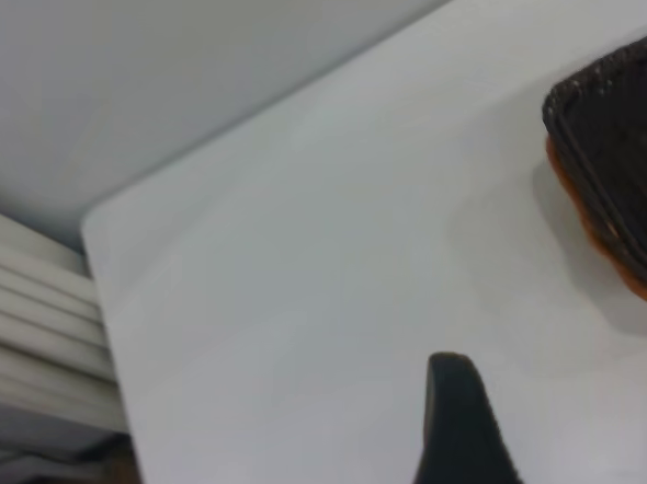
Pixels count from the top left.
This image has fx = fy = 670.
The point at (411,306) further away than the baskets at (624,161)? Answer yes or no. Yes
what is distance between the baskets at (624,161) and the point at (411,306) The distance from the baskets at (624,161) to the point at (411,306) is 23.6cm.
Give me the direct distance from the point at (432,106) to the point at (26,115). A straight line from the point at (432,106) to the point at (26,115) would be 43.2cm long.
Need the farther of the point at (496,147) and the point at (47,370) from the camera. Between the point at (496,147) and the point at (47,370), the more distant from the lens is the point at (47,370).
